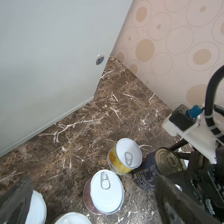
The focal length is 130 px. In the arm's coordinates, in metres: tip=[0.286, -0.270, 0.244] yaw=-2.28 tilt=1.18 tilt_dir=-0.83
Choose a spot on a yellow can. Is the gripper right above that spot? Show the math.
Yellow can: pixel (125, 156)
Where the gripper would land: (60, 210)
Gap right in the image ≈ 0.140 m
Gap up in the image ≈ 0.101 m
Image right, in the arm's axes = (cos(yaw), sin(yaw)) = (cos(-2.28), sin(-2.28)) = (-0.651, -0.759)
Image up, in the arm's axes = (-sin(yaw), cos(yaw)) = (0.759, -0.651)
Move = gap right × image right + gap up × image up = 0.140 × (-0.651, -0.759) + 0.101 × (0.759, -0.651) = (-0.014, -0.172) m
Goal = tip + move = (0.286, -0.270) + (-0.014, -0.172) = (0.272, -0.442) m
Distance to move = √((-0.014)² + (-0.172)²) = 0.173 m
Lined up (within 0.02 m)? 0.173 ≥ 0.02, so no
